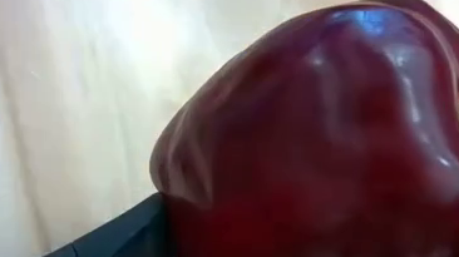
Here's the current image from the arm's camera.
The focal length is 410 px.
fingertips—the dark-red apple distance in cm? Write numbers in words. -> four centimetres
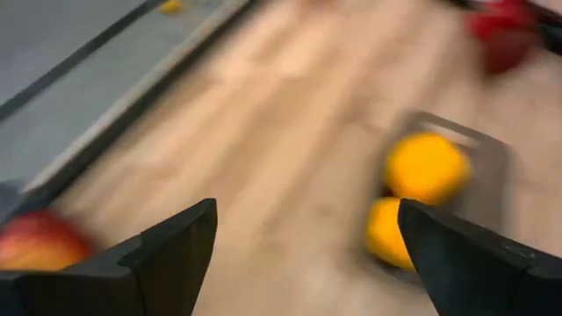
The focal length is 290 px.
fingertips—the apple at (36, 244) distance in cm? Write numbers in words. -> twenty-nine centimetres
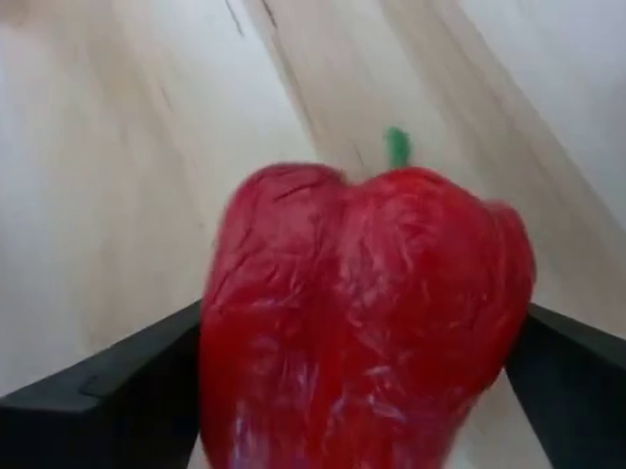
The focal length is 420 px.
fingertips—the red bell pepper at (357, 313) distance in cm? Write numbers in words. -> four centimetres
